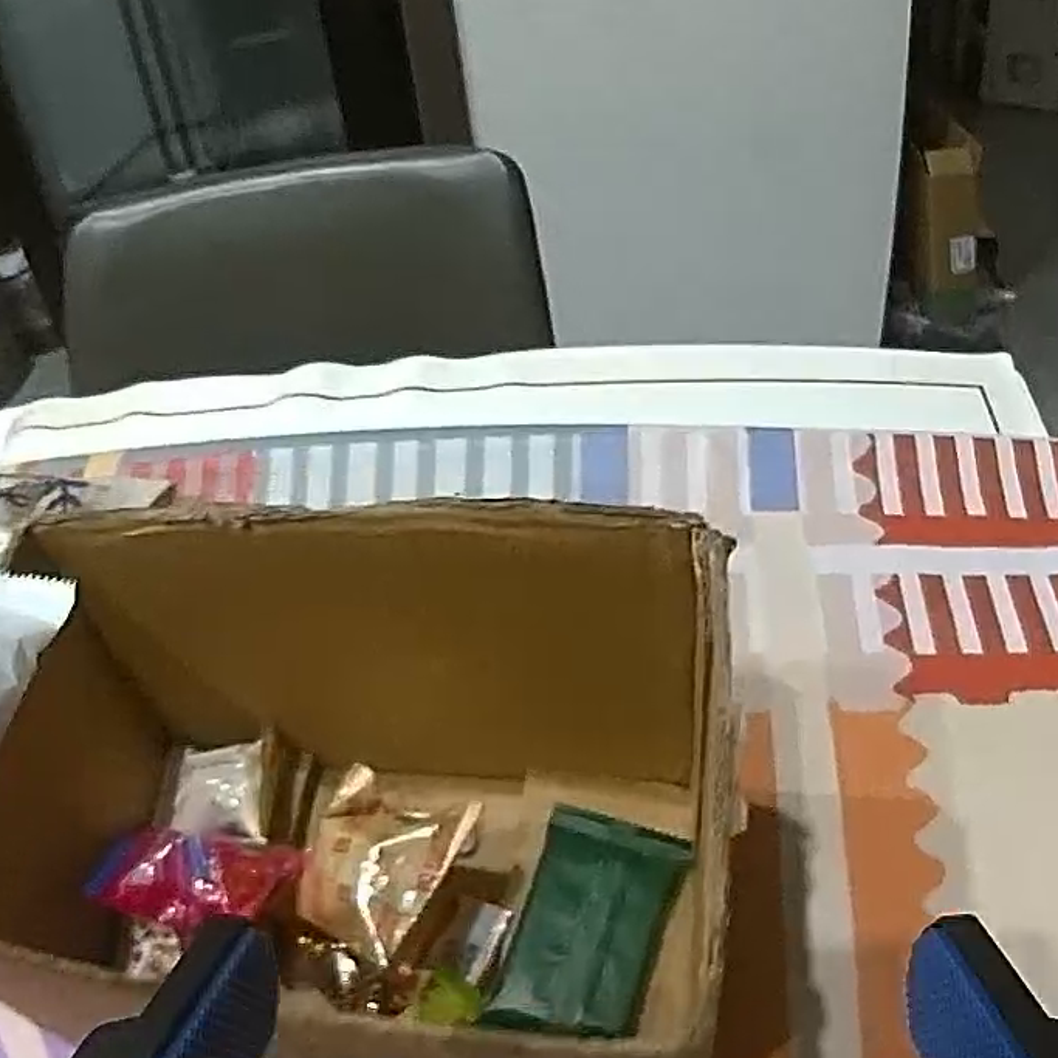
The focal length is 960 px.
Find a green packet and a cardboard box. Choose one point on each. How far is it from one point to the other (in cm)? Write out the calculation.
Green packet: pixel (598, 894), depth ~ 33.5 cm
Cardboard box: pixel (944, 160), depth ~ 116.8 cm
Offset in the image plane ~ 94.0 cm
Depth offset = 116.8 - 33.5 = 83.3 cm
Distance = sqrt(offset in the image plane**2 + depth offset**2) = sqrt(94.0**2 + 83.3**2) = 125.6 cm
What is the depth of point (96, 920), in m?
0.325
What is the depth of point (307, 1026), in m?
0.185
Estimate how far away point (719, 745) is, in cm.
21.8
